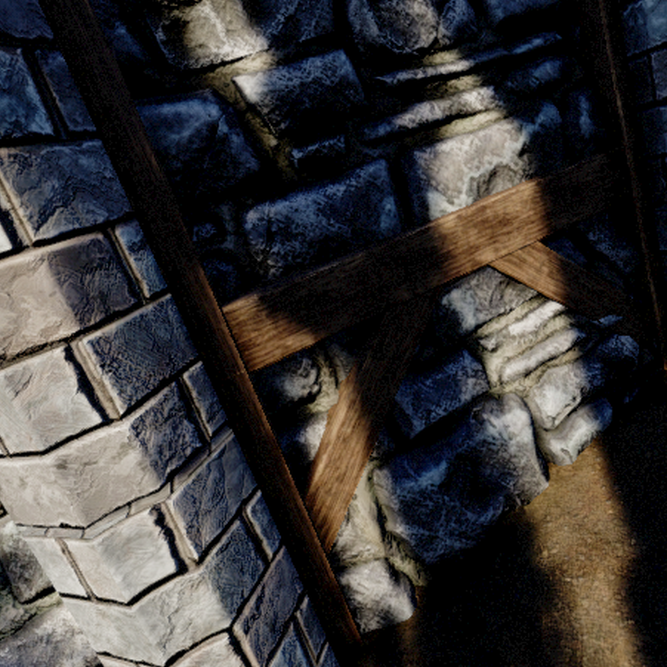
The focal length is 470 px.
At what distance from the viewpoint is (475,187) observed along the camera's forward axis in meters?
2.08

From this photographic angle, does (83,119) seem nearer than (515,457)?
Yes

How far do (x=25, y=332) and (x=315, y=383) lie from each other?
1.10 metres

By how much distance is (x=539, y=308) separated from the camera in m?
2.33

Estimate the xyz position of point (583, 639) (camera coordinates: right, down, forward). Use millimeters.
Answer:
(951, 1143, 1841)

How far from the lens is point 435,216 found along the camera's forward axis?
2041 mm

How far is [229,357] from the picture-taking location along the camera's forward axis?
179 centimetres

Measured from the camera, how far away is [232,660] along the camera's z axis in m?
1.64

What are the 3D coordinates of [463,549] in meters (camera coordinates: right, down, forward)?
(0.62, 1.00, 2.30)

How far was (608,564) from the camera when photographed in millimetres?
1987

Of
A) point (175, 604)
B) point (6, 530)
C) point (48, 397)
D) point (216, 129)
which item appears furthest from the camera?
point (6, 530)

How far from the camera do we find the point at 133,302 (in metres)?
1.42

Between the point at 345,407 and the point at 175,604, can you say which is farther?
the point at 345,407

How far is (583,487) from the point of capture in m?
2.30

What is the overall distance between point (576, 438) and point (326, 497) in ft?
4.34

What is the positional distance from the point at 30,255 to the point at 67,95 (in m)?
0.48

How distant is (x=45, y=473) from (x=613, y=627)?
2001 millimetres

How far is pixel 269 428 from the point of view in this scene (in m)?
1.89

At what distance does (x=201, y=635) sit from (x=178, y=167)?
5.10 ft

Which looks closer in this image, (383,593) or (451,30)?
(451,30)

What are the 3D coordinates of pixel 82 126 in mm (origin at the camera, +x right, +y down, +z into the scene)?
(-700, -587, 1340)

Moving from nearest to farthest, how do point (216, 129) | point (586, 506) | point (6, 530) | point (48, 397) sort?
point (48, 397) < point (216, 129) < point (6, 530) < point (586, 506)

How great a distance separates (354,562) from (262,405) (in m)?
0.92
